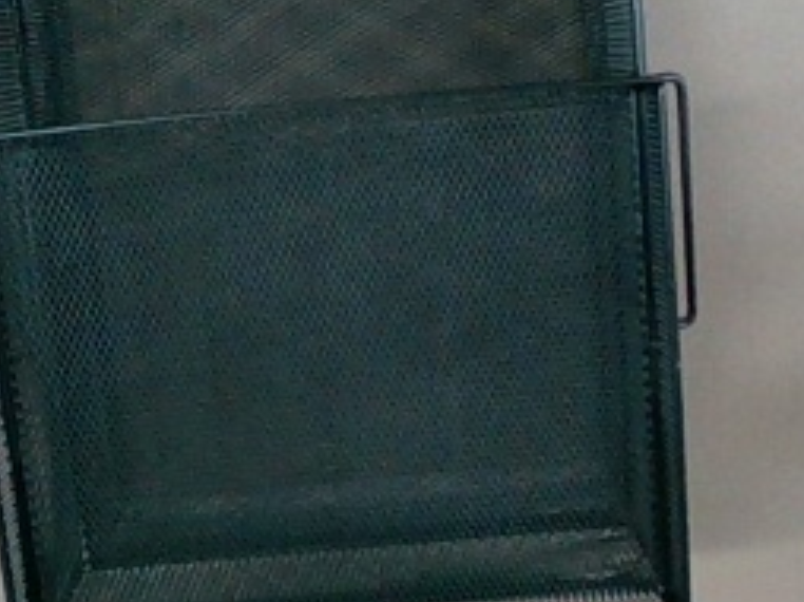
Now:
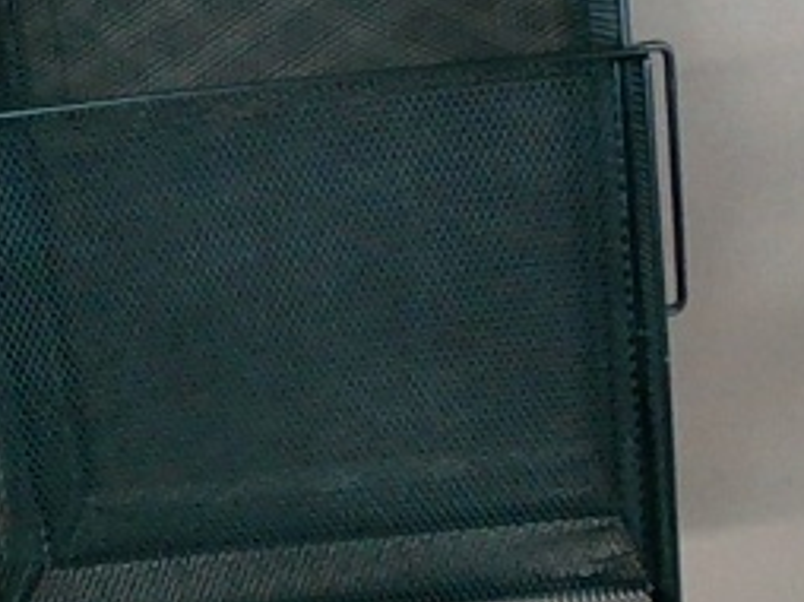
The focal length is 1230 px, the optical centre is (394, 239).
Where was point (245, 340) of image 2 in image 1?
[276, 358]
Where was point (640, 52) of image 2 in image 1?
[656, 81]
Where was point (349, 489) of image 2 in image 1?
[372, 503]
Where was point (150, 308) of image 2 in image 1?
[188, 326]
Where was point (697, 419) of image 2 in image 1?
[705, 442]
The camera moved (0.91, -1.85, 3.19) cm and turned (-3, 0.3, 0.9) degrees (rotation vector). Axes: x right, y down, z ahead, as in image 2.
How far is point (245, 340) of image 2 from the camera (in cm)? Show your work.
Match in image 1: (276, 358)
Lens distortion: small
Without the rotation = (276, 358) rotated by (3, -0.3, -0.9) degrees = (271, 295)
Shift in y = 295 − 340 = -45 px
Pixels from centre = 295 − 239 = 56 px
Depth = (focal length × move down − pixels from centre × move ahead) / shift = (1230 × (-1.85) − 56 × 3.19) / (-45) = (-2275.5 − 178.64) / (-45) = -2454.14 / (-45) = 54.5 cm
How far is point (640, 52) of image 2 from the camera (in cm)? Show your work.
Match in image 1: (656, 81)
Lens distortion: small
Without the rotation = (656, 81) rotated by (3, -0.3, -0.9) degrees = (648, 11)
Shift in y = 11 − 52 = -41 px
Pixels from centre = 11 − 239 = -228 px
Depth = (focal length × move down − pixels from centre × move ahead) / shift = (1230 × (-1.85) − (-228) × 3.19) / (-41) = (-2275.5 − (-727.32)) / (-41) = -1548.18 / (-41) = 37.8 cm
